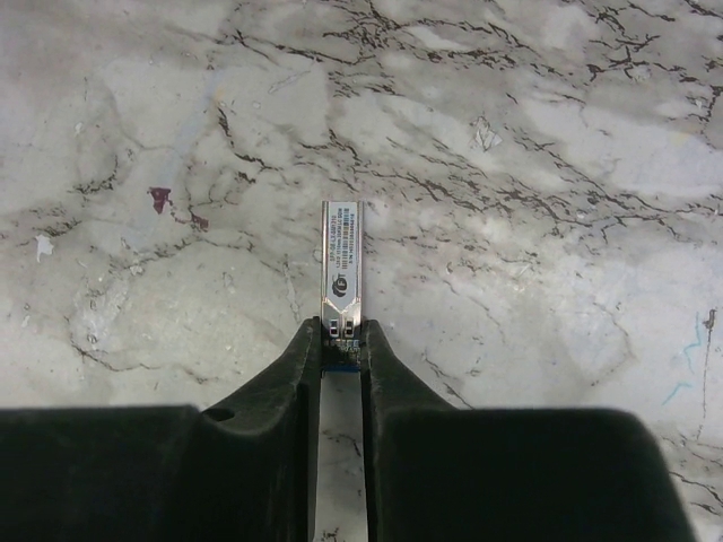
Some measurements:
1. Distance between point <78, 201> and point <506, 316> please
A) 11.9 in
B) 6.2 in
B) 6.2 in
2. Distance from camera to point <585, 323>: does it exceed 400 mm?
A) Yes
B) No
B) No
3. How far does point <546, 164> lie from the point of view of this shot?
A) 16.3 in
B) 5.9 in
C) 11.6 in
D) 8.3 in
B) 5.9 in
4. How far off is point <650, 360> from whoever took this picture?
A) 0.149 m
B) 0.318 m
A) 0.149 m
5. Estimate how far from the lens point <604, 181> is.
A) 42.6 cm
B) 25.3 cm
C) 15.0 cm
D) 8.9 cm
C) 15.0 cm
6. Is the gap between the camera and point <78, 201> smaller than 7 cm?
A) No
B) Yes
A) No
